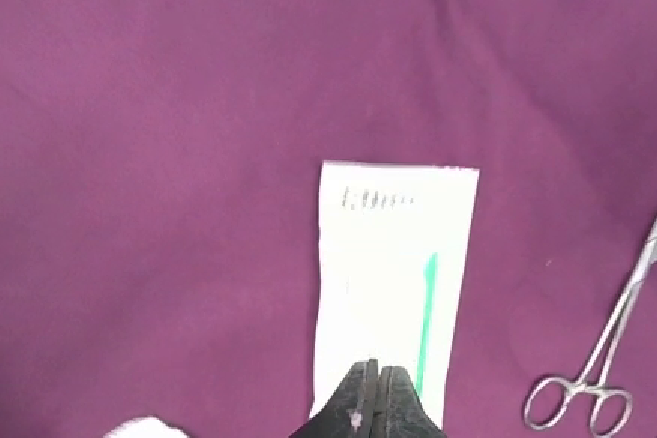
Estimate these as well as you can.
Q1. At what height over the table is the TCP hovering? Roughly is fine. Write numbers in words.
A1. Eighty millimetres.

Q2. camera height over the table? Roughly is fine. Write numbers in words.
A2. Two hundred ten millimetres.

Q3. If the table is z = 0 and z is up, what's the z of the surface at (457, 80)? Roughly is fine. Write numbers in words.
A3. Zero millimetres.

